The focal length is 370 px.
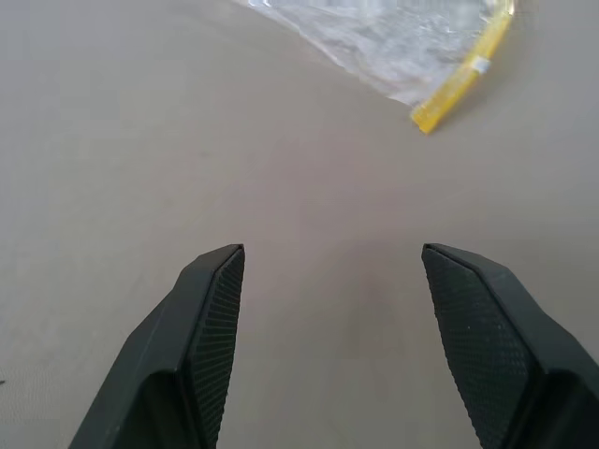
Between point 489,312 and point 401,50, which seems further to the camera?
point 401,50

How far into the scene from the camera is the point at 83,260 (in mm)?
131

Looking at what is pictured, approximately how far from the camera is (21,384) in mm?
110

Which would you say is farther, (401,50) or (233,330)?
(401,50)

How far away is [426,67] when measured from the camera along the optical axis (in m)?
0.199

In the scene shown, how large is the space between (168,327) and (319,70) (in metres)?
0.174

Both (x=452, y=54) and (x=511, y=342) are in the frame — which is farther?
(x=452, y=54)

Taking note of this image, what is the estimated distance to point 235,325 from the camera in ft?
0.271

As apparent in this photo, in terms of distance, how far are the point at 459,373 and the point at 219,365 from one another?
0.170ft

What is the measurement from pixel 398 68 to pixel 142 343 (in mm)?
193

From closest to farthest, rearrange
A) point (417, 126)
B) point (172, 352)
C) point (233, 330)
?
point (172, 352)
point (233, 330)
point (417, 126)

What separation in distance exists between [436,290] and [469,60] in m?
0.155

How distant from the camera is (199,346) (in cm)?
6.2

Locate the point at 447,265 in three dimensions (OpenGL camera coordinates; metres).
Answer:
(0.035, -0.009, -0.088)

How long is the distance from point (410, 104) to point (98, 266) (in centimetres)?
16.3

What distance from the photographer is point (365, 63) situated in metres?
0.203

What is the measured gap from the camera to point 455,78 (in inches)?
7.53

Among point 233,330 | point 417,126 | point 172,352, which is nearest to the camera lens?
point 172,352

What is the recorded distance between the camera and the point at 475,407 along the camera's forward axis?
0.239ft

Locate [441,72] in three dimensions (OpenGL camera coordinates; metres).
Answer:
(0.076, 0.084, -0.197)

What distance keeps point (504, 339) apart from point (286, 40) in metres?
0.196

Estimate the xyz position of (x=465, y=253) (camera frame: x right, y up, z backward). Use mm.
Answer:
(39, -6, -87)

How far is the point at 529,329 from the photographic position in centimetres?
6.1
